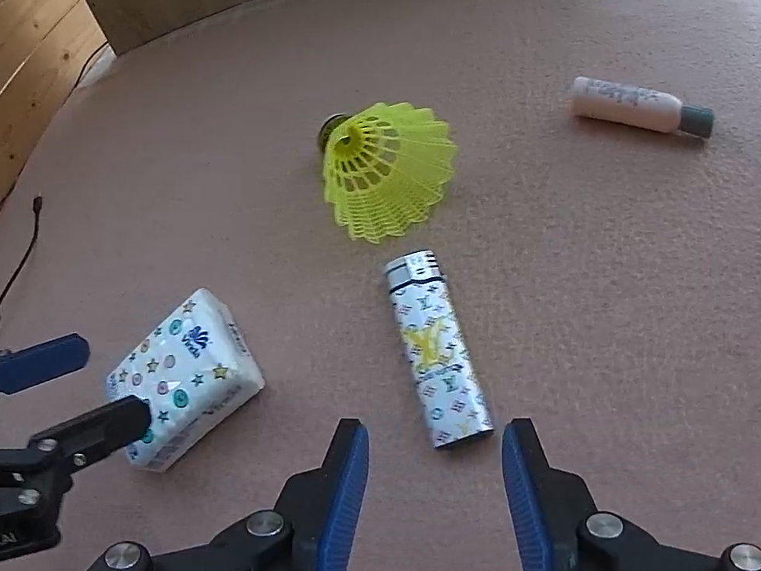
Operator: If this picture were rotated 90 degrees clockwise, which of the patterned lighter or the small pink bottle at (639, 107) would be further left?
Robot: The patterned lighter
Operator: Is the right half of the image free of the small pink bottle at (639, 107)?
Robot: No
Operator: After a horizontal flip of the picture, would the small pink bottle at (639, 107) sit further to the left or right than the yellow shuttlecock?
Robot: Left
